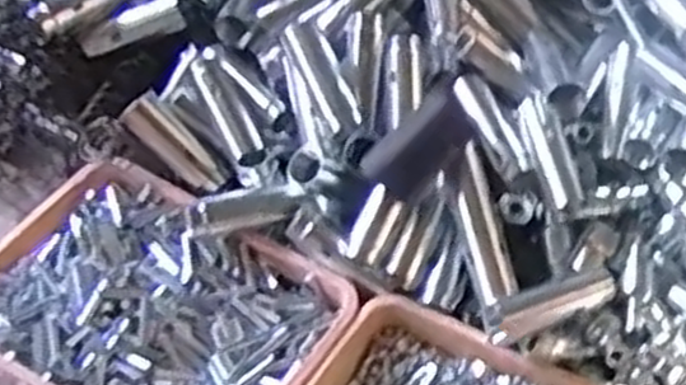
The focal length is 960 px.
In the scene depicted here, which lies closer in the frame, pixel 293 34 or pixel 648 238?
pixel 648 238

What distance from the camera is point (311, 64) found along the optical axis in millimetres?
577

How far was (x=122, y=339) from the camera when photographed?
1.821ft

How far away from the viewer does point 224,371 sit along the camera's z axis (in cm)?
54.5

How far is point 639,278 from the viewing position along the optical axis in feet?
1.664

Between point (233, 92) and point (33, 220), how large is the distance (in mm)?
139

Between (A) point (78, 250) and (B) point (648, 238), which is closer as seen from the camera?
(B) point (648, 238)

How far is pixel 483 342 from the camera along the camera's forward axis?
520 mm

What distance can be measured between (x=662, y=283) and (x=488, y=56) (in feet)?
0.566

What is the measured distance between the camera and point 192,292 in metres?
0.573

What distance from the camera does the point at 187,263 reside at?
22.71 inches

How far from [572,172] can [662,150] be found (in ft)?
0.170

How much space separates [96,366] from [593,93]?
1.050 ft

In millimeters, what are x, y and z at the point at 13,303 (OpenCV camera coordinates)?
(-178, 62, 573)

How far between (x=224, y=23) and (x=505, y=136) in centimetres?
19.8

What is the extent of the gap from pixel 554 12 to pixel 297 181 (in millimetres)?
204

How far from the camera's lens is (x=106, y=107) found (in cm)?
63.5

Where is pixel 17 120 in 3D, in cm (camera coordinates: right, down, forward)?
(-20.4, -4.6, 66.7)

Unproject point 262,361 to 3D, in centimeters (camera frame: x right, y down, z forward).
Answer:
(-4.2, 9.4, 54.3)

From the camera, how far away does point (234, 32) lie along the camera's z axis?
2.088 ft
